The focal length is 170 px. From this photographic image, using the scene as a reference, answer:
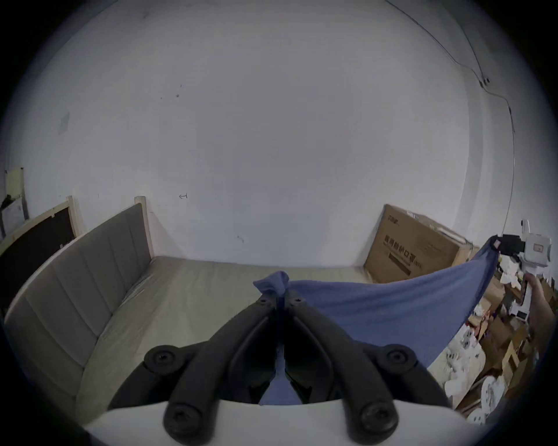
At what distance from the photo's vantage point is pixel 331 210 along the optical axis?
937 mm

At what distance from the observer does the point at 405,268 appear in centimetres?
75.9

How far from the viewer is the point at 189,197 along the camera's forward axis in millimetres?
795

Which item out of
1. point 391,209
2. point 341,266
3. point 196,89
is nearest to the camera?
point 196,89

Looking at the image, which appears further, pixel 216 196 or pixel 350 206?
pixel 350 206

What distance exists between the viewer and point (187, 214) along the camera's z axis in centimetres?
82.5

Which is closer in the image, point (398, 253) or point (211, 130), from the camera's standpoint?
point (211, 130)

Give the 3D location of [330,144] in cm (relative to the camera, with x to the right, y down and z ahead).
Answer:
(27.5, -42.2, 78.9)

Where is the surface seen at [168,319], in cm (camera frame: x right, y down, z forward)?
(-45.3, 39.4, 50.4)

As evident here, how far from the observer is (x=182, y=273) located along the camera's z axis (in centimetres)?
78.2

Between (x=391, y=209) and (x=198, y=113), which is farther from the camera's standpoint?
(x=391, y=209)

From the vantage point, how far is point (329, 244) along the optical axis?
1027mm

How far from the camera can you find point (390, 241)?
0.919 m

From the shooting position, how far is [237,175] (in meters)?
0.793

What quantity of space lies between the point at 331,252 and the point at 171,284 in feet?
3.202

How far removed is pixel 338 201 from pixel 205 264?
0.865 meters

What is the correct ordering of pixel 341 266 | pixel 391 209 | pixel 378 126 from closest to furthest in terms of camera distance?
1. pixel 378 126
2. pixel 391 209
3. pixel 341 266

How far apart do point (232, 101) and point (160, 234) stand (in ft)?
2.790

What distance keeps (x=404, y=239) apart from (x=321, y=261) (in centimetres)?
55.7

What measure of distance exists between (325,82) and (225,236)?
102.0 cm

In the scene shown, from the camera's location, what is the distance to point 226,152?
739 mm

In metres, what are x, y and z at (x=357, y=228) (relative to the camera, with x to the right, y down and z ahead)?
(0.517, 0.028, 1.016)

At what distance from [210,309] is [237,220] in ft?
1.573
